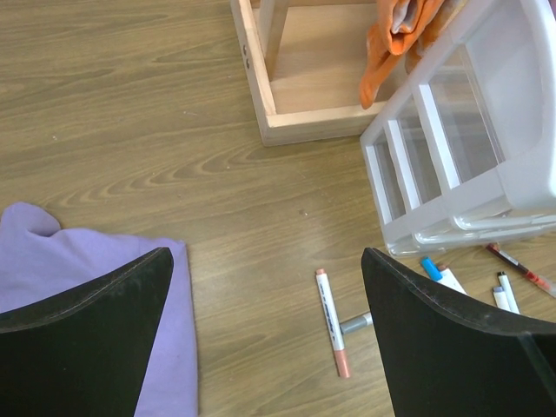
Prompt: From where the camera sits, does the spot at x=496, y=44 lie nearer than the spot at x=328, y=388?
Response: yep

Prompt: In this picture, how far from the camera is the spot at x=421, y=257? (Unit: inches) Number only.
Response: 17.2

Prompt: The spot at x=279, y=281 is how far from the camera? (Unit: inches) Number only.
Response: 15.8

